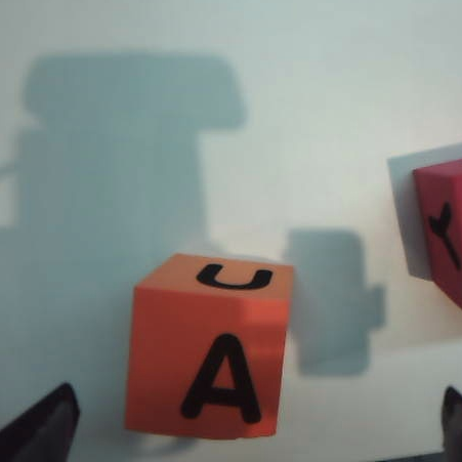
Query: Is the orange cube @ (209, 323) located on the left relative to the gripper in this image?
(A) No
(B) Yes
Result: B
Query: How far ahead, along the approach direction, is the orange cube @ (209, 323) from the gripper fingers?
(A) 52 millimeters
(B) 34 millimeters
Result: A
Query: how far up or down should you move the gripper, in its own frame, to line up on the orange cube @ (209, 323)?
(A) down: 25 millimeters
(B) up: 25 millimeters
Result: A
